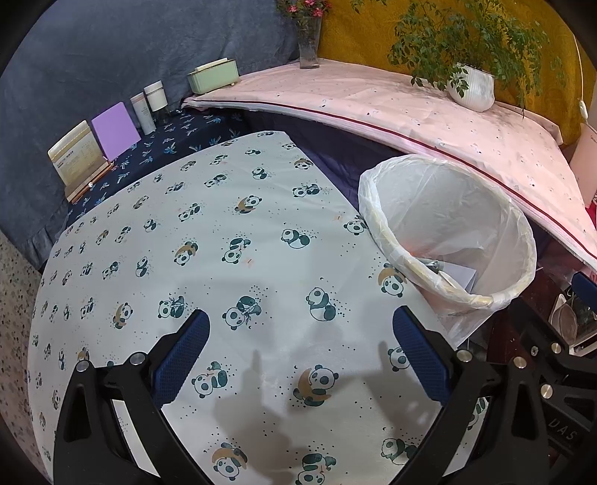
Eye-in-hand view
Looking at this photo, what's the depth of point (201,231)?
=> 26.9cm
Guess how far point (265,222) is from the lens.
=> 26.4cm
Please give distance of point (297,125) from point (461,121).
=> 46.8cm
